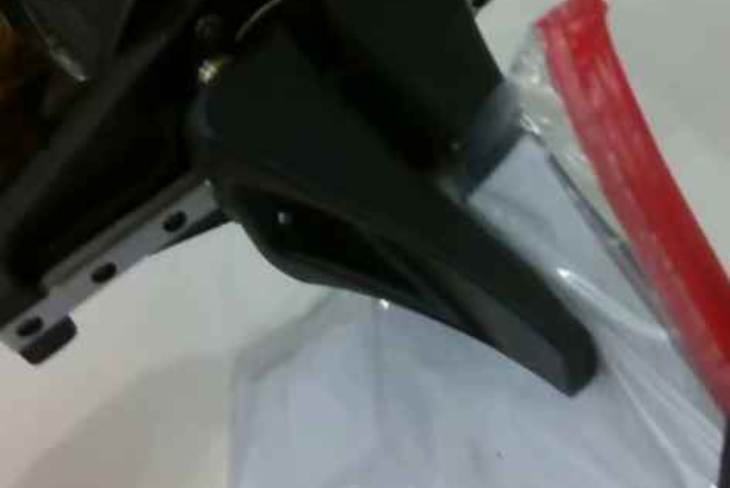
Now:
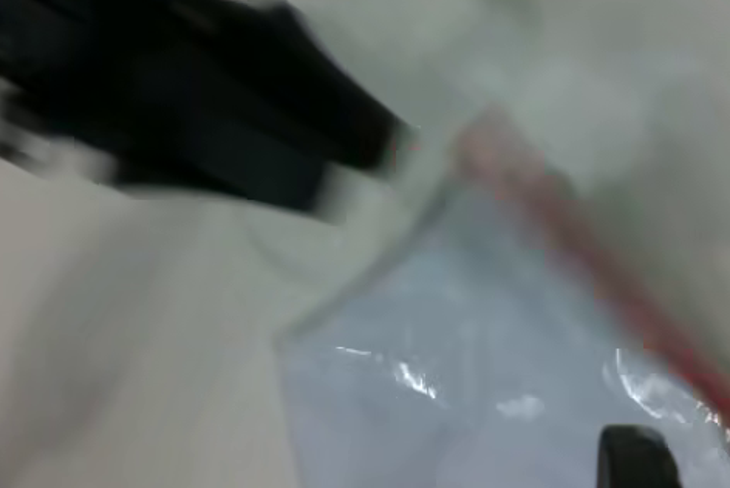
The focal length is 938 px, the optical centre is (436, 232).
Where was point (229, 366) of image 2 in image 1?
out of view
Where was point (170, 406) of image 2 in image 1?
out of view
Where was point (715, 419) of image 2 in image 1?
out of view
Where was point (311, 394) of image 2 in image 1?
out of view
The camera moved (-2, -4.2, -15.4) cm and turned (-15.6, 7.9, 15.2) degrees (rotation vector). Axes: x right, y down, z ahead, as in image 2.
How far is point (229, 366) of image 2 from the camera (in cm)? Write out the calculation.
Match in image 1: out of view, so can't triangulate
Depth by eye ≈ 53.1 cm
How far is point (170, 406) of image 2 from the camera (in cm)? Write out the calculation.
Match in image 1: out of view, so can't triangulate
Depth by eye ≈ 55.2 cm
